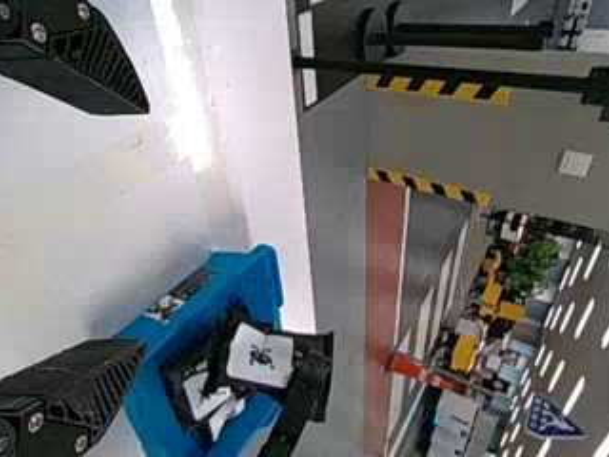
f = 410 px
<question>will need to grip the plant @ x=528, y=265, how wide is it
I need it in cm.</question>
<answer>96.1 centimetres</answer>
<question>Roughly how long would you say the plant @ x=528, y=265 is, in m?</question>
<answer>1.466 metres</answer>
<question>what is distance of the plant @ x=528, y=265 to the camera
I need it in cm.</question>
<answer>945.4 centimetres</answer>
